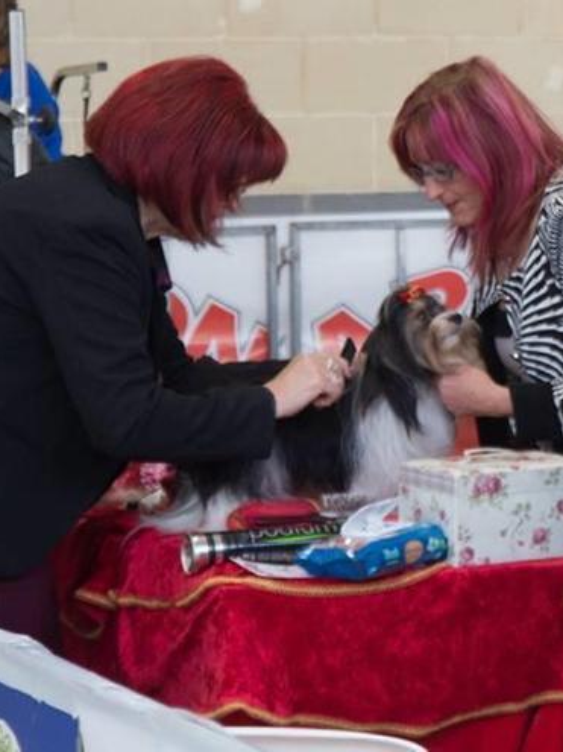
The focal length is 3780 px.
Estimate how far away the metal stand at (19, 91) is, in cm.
805.7
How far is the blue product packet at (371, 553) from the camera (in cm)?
598.8
